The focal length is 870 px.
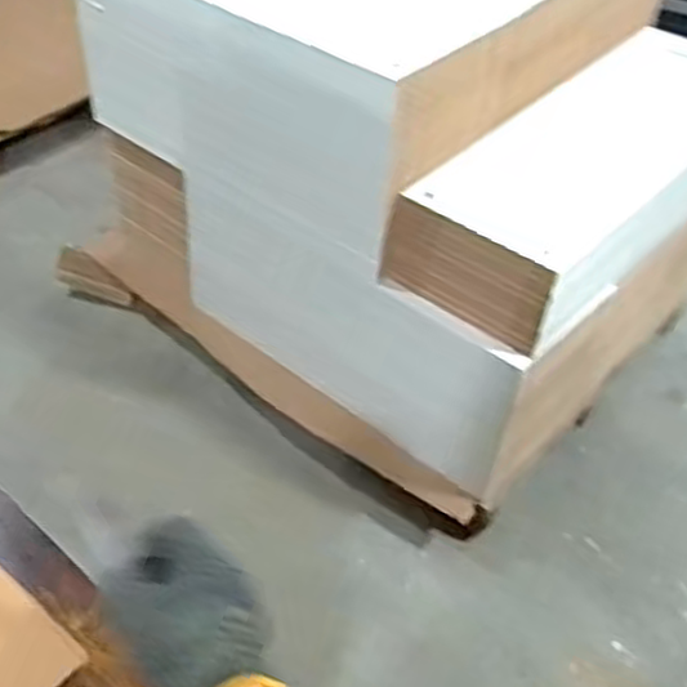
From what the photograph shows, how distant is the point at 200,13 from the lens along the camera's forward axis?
163.8 cm

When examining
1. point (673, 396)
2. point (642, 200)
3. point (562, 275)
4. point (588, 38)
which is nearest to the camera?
point (562, 275)

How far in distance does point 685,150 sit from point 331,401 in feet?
2.693

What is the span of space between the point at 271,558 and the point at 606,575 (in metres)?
0.696

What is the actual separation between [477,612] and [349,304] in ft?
2.136

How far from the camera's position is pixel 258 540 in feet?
6.440

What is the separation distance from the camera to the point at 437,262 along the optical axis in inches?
58.23

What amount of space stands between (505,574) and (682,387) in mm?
704

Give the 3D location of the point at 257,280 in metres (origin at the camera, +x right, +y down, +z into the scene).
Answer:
(-0.192, -0.137, 1.878)

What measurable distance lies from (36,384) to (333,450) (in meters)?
0.813

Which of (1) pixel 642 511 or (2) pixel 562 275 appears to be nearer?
(2) pixel 562 275

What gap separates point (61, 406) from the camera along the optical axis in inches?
83.91

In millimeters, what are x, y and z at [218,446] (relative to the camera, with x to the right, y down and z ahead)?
(-302, 246, 2049)

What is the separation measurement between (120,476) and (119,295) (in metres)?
0.456

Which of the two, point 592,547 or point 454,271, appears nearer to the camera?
point 454,271

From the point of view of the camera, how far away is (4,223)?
227.0 cm

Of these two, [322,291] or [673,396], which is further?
[673,396]

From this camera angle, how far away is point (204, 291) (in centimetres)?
193.2

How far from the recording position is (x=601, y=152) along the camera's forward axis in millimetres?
1607

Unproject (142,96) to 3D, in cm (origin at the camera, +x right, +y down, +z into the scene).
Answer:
(-41.8, -51.1, 177.5)

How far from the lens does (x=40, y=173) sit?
231.7 centimetres

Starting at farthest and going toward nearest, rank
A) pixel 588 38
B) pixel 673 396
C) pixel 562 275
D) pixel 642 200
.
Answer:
pixel 673 396, pixel 588 38, pixel 642 200, pixel 562 275

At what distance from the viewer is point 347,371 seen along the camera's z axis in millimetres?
1848
